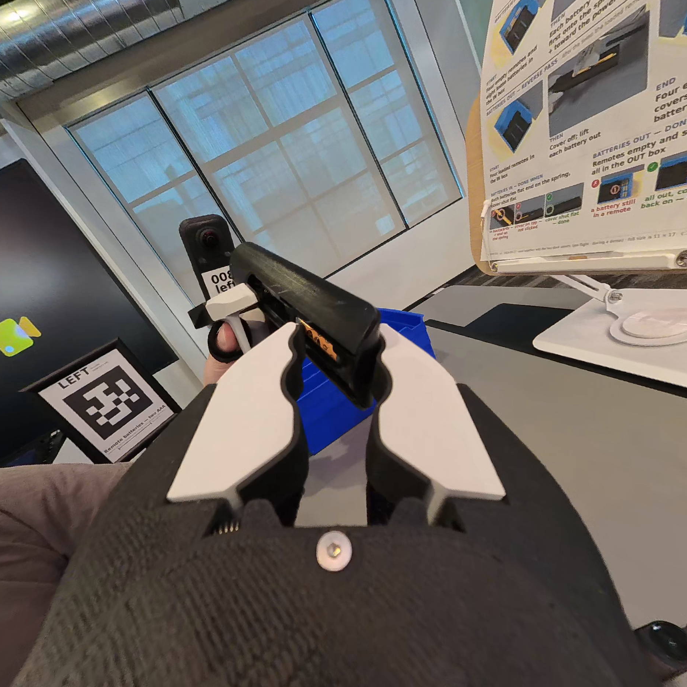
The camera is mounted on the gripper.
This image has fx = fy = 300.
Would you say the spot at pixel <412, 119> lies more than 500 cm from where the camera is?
no
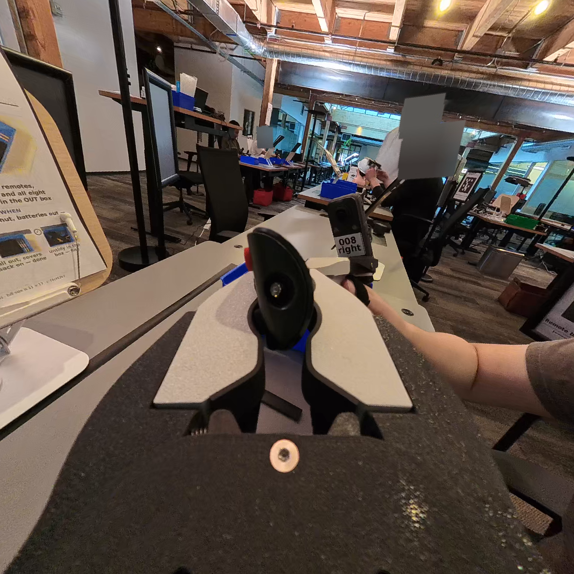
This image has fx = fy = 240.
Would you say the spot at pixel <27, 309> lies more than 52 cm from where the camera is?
no
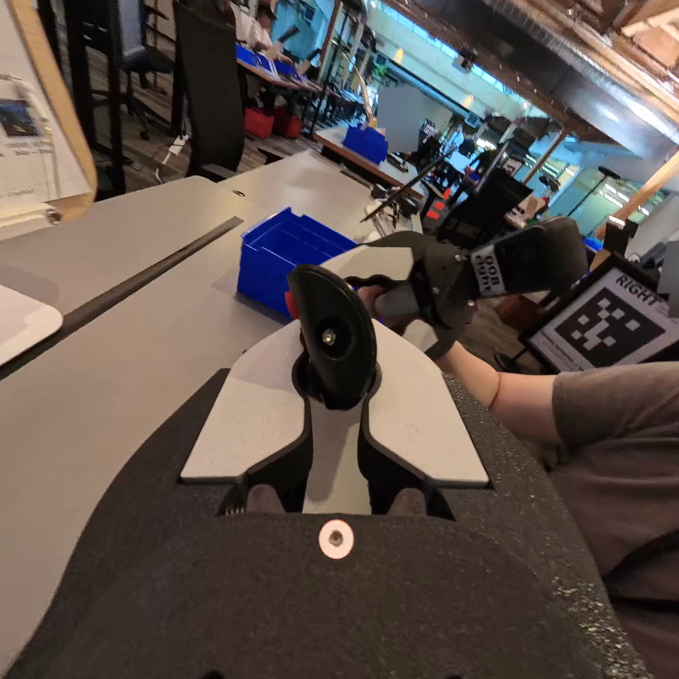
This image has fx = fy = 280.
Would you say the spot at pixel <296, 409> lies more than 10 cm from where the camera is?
no
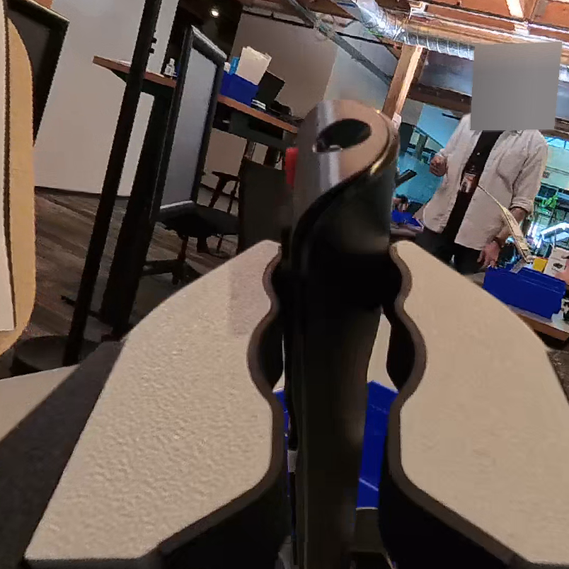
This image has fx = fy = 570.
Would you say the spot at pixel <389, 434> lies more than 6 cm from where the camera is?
yes
